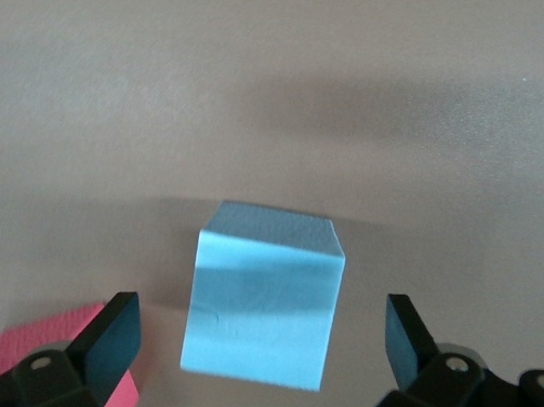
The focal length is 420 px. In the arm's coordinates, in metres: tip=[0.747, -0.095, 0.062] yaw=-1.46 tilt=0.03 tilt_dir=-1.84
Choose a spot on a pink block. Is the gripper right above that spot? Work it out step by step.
Pink block: pixel (17, 341)
Spot straight below the gripper: (263, 309)
Offset right in the image ≈ -0.132 m
Offset up in the image ≈ -0.036 m
Image right, in the arm's axes = (cos(yaw), sin(yaw)) = (cos(-1.46), sin(-1.46)) = (0.111, -0.994)
Image up, in the arm's axes = (-sin(yaw), cos(yaw)) = (0.994, 0.111)
Move = offset right × image right + offset up × image up = -0.132 × (0.111, -0.994) + (-0.036) × (0.994, 0.111) = (-0.050, 0.127) m
Target = tip + move = (0.747, -0.095) + (-0.050, 0.127) = (0.697, 0.032) m
Distance to move = √((-0.050)² + 0.127²) = 0.136 m
Lined up (within 0.02 m)? 0.136 ≥ 0.02, so no
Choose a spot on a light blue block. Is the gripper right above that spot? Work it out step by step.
Light blue block: pixel (269, 263)
Spot straight below the gripper: (263, 309)
Offset right in the image ≈ 0.003 m
Offset up in the image ≈ 0.020 m
Image right, in the arm's axes = (cos(yaw), sin(yaw)) = (cos(-1.46), sin(-1.46)) = (0.111, -0.994)
Image up, in the arm's axes = (-sin(yaw), cos(yaw)) = (0.994, 0.111)
Move = offset right × image right + offset up × image up = 0.003 × (0.111, -0.994) + 0.020 × (0.994, 0.111) = (0.020, -0.001) m
Target = tip + move = (0.747, -0.095) + (0.020, -0.001) = (0.767, -0.096) m
Distance to move = √(0.020² + (-0.001)²) = 0.02002 m
Lined up (within 0.02 m)? 0.02002 ≥ 0.02, so no
